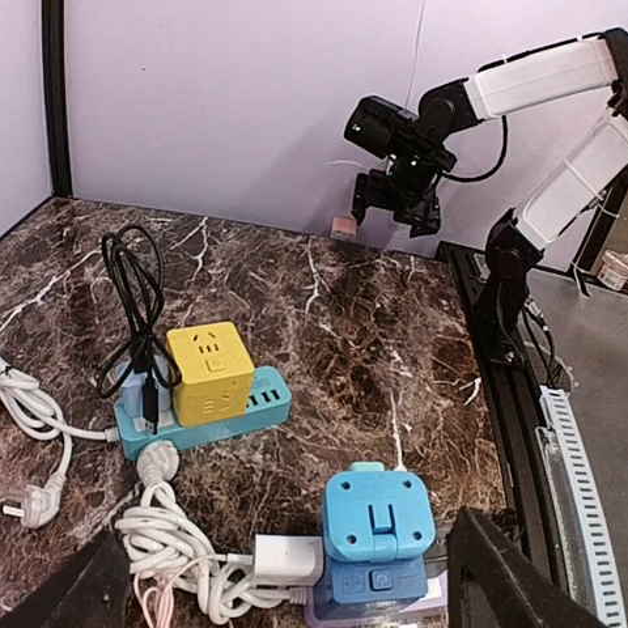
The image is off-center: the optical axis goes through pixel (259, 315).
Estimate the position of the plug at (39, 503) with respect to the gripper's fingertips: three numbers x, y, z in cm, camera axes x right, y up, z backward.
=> (-16.9, -8.8, -20.0)
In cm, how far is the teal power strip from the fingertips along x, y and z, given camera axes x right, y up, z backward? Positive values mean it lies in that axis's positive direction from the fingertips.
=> (0.5, -2.5, -31.2)
